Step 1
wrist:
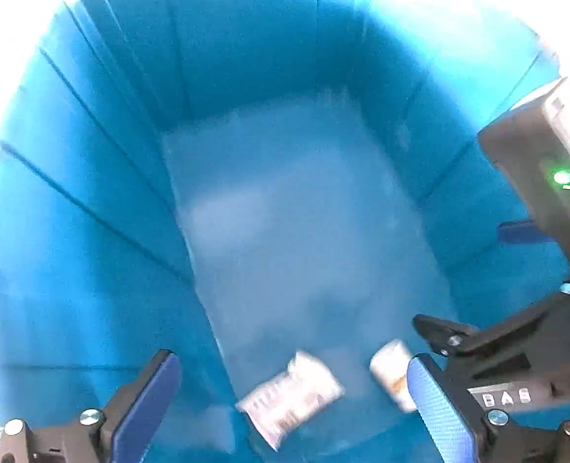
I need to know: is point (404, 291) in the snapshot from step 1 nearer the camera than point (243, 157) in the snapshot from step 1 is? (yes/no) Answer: yes
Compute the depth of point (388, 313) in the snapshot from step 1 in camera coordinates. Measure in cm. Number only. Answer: 31.3
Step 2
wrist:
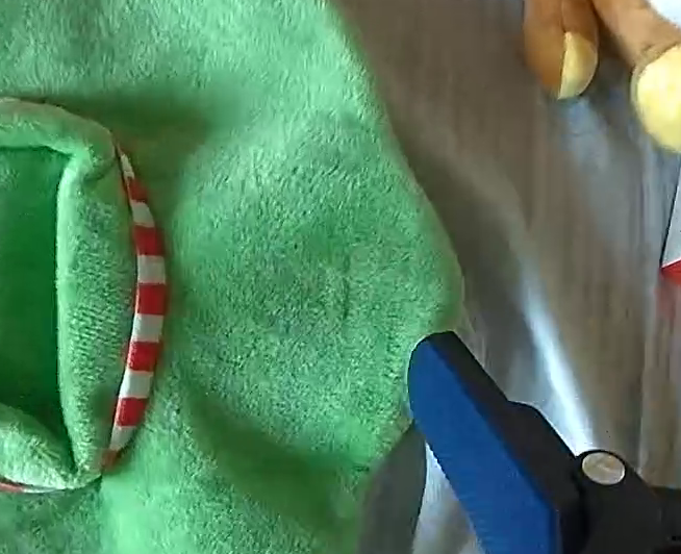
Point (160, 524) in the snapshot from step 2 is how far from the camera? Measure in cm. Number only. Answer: 13.1
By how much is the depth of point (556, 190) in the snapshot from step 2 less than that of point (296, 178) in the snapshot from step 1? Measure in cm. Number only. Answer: 17.9
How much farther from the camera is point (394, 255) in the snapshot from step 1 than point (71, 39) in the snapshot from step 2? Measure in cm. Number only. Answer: 19.5
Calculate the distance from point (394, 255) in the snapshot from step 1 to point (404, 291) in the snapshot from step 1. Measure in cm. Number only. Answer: 4.4
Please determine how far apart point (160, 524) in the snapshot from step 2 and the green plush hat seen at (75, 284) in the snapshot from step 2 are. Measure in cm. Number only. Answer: 5.6
